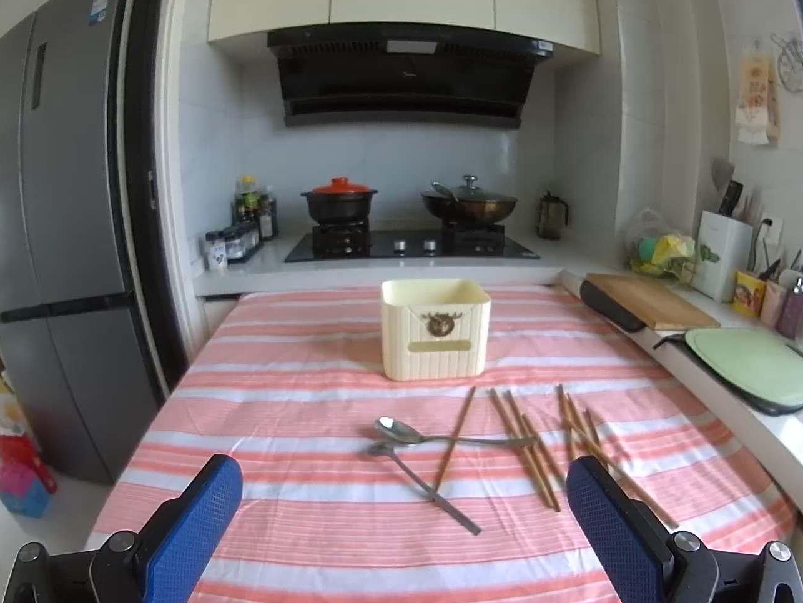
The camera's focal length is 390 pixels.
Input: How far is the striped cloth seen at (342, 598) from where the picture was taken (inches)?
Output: Approximately 10.9in
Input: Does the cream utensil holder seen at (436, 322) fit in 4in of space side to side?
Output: No
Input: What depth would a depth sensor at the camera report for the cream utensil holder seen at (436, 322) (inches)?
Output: Approximately 22.0in
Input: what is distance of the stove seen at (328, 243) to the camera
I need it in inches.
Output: Approximately 45.5in
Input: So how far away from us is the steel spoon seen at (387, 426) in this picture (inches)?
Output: Approximately 18.5in
